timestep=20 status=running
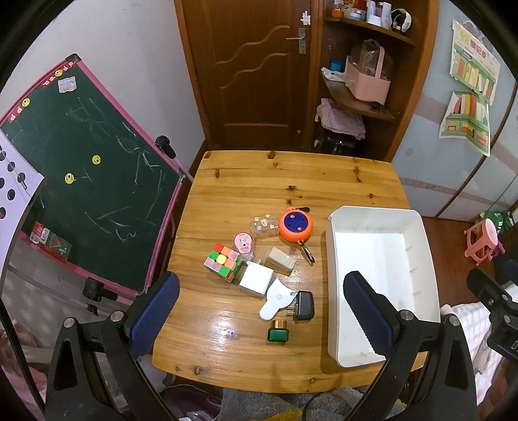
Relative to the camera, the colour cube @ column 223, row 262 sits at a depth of 36.9 cm.
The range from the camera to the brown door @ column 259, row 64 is 103.8 cm.
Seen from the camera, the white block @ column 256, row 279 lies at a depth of 37.0 cm.
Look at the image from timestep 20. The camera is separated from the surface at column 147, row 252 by 55.1 cm.
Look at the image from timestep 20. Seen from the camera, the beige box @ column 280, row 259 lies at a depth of 38.0 cm.
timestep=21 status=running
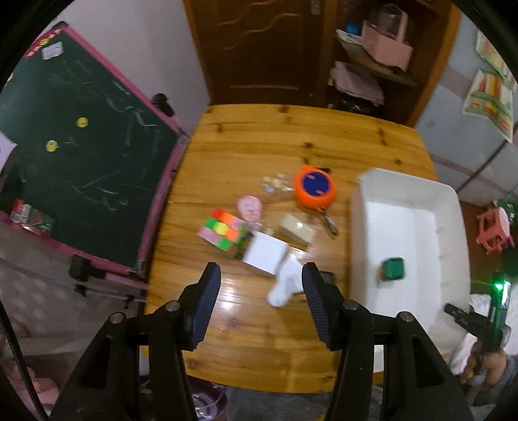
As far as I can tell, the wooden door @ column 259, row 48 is 95.1 cm from the camera.
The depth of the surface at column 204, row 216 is 36.4 cm.
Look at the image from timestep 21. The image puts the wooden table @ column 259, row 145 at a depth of 42.2 cm.
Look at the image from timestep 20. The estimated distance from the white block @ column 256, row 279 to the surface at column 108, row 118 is 61.9 cm.
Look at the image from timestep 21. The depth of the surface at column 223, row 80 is 121.9 cm.
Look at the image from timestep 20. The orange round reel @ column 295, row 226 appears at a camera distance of 42.4 cm.
